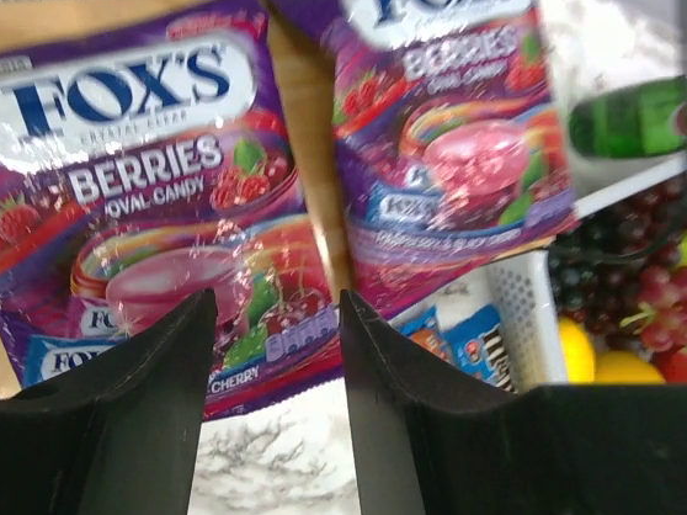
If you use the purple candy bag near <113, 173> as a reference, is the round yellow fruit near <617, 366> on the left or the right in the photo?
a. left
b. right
b.
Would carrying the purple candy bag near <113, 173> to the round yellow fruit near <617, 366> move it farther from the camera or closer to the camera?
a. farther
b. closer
a.
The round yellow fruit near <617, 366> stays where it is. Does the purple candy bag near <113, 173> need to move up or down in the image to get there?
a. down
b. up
a.
